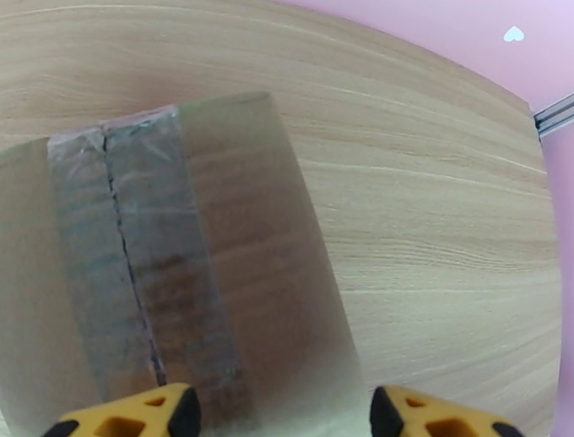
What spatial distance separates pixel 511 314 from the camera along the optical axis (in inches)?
14.85

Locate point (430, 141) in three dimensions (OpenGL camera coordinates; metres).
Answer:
(0.167, 0.090, -0.384)

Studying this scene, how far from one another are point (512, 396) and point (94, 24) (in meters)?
0.674

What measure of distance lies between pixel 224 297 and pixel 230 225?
0.92 inches

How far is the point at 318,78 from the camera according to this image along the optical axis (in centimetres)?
34.9

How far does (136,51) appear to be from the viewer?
0.947 ft

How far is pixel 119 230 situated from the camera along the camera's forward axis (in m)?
0.102

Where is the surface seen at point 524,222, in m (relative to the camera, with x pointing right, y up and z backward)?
(0.345, -0.004, -0.426)

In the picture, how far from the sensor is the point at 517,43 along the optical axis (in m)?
0.381

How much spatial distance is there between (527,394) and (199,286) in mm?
515

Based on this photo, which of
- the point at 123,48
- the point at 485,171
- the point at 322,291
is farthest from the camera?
the point at 485,171

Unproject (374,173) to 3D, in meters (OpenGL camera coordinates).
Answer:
(0.087, 0.044, -0.343)

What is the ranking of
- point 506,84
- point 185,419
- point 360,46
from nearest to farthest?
point 185,419
point 360,46
point 506,84

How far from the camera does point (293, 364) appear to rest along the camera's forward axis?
0.370 ft

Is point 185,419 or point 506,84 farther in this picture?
point 506,84

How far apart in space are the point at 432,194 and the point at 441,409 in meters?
0.327

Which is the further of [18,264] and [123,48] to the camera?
[123,48]

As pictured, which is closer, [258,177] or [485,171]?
[258,177]

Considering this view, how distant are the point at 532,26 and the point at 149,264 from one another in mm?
537

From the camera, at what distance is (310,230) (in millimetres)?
125

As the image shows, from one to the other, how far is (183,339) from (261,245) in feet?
0.131

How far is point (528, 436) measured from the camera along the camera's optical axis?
357 millimetres

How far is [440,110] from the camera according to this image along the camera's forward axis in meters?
0.405
